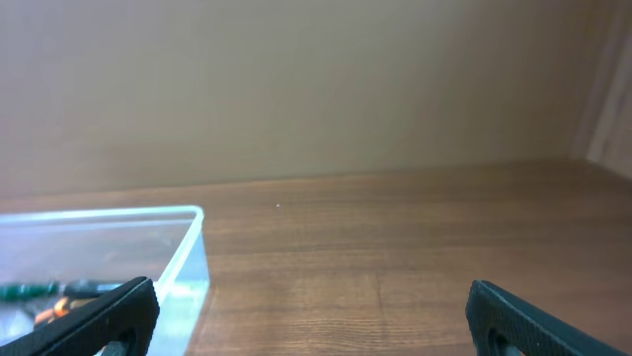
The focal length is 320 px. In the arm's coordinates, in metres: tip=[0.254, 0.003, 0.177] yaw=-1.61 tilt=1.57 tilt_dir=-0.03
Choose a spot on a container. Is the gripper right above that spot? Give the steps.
Container: pixel (113, 243)
Spot straight below the gripper: below the image
Offset right in the image ≈ -0.236 m
Offset up in the image ≈ 0.219 m
Image right, in the arm's axes = (cos(yaw), sin(yaw)) = (cos(-1.61), sin(-1.61)) = (-0.039, -0.999)
Image up, in the arm's axes = (-sin(yaw), cos(yaw)) = (0.999, -0.039)
Move = offset right × image right + offset up × image up = -0.236 × (-0.039, -0.999) + 0.219 × (0.999, -0.039) = (0.228, 0.227) m
Goal = tip + move = (0.254, 0.003) + (0.228, 0.227) = (0.482, 0.230) m
Length of the move = √(0.228² + 0.227²) = 0.322 m
Lined up (within 0.02 m)? 0.322 ≥ 0.02, so no
